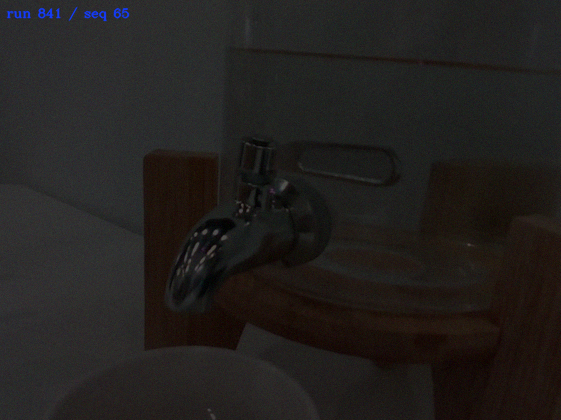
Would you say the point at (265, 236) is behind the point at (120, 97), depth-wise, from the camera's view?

no

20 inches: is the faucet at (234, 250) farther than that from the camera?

no

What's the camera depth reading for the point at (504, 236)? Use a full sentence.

In this image, the depth of the point at (504, 236) is roughly 7.9 inches.

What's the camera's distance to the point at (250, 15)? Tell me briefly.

The point at (250, 15) sits 8.0 inches from the camera.

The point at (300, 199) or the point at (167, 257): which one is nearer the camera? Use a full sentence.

The point at (300, 199) and the point at (167, 257) differ in depth, and the closer of them is the point at (300, 199).

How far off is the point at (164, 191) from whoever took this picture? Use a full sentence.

The estimated depth of the point at (164, 191) from the camera is 9.8 inches.

